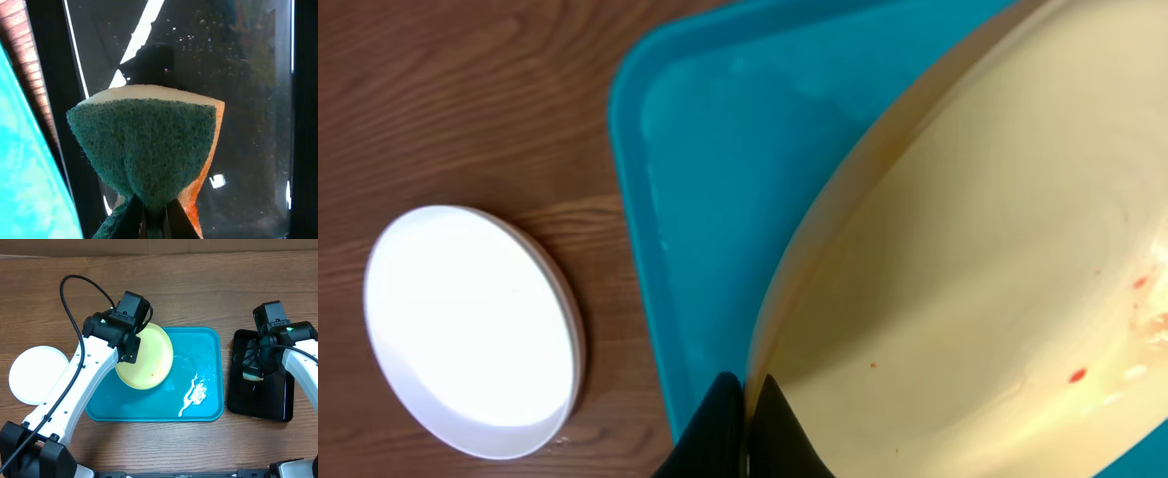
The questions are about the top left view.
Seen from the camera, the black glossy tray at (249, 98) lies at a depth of 19.0 cm.
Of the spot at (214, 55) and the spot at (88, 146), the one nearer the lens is the spot at (88, 146).
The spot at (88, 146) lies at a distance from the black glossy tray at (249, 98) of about 14.4 cm.
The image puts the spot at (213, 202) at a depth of 21.3 cm.
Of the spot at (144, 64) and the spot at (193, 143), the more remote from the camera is the spot at (144, 64).
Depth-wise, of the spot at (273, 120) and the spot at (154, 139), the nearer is the spot at (154, 139).
